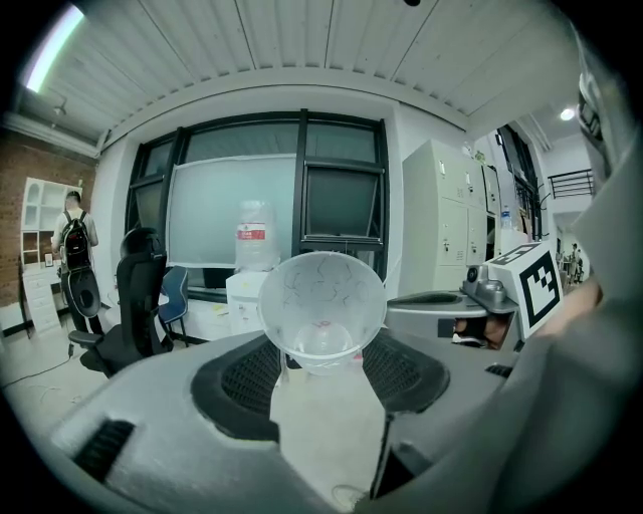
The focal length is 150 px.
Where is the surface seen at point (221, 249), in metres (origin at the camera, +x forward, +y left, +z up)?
(1.445, 1.063, 0.052)

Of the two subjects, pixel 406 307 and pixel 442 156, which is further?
pixel 442 156

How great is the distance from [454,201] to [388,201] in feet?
2.333

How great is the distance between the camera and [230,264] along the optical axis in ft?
4.797

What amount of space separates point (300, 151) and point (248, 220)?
1044 millimetres

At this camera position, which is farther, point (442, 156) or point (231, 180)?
point (231, 180)

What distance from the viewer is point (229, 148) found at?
143.0 centimetres

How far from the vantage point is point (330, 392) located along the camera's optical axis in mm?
879

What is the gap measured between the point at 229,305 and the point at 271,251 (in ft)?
1.407

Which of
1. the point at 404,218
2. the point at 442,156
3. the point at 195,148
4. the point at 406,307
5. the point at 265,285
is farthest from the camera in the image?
the point at 195,148

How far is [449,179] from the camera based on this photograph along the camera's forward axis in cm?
80.8

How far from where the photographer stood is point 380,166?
1.446 m

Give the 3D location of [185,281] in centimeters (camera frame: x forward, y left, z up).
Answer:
(106.0, 119.7, -24.0)

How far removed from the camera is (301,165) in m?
1.380

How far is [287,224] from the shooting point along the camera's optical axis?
1470 millimetres

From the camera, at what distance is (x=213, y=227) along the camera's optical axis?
1.423 m

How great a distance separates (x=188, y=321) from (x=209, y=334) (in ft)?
0.846
